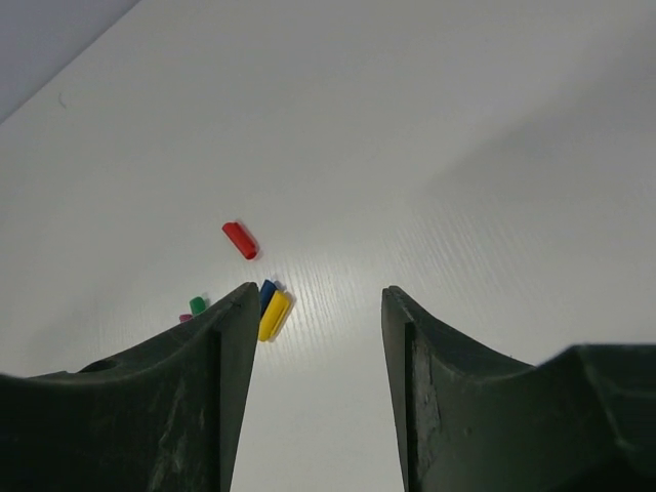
the surface at (500, 396) depth value: 4.5 cm.
depth at the surface at (395, 198): 30.3 cm.
closer to camera (the surface at (21, 165) vs the surface at (248, 356)): The surface at (248, 356).
depth at the surface at (616, 87): 25.0 cm.
farther-by the surface at (299, 40) vs the surface at (325, 342): 7.4 cm.
